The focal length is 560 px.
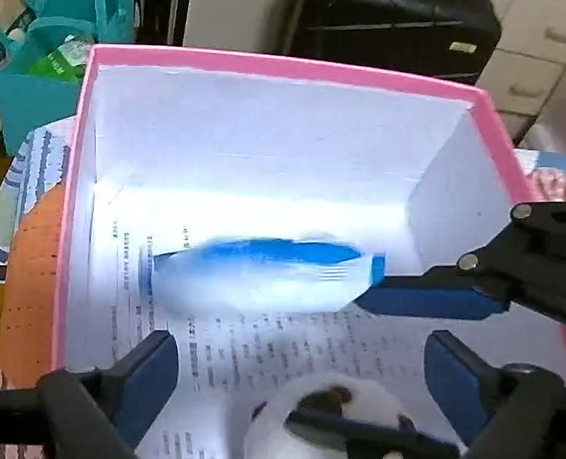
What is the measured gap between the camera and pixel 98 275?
0.911 feet

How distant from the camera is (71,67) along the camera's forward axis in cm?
81.9

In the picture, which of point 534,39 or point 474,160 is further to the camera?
point 534,39

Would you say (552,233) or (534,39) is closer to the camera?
(552,233)

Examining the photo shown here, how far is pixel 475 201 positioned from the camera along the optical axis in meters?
0.285

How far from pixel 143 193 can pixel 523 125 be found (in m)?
1.344

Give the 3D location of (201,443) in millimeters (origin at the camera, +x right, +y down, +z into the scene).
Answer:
(-39, 102, 248)

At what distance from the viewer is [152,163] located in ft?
0.975

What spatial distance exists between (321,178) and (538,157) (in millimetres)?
230

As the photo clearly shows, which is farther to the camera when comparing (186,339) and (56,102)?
(56,102)

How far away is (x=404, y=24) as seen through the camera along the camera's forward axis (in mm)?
817

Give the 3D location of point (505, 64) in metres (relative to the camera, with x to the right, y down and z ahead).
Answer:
(0.530, -0.391, 1.209)

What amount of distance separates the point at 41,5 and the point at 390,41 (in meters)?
0.610

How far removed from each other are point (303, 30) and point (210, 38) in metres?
0.305

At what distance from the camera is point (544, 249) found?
0.567 ft

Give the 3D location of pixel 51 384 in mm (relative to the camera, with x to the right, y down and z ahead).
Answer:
(-42, 28, 92)

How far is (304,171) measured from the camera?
0.319 m

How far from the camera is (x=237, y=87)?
259mm

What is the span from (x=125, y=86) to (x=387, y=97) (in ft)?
0.428

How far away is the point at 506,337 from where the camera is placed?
0.256 meters

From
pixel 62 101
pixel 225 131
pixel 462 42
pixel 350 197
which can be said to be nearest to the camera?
pixel 225 131

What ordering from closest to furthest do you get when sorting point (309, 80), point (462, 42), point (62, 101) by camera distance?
point (309, 80), point (62, 101), point (462, 42)

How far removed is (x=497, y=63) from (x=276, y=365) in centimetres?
115.1
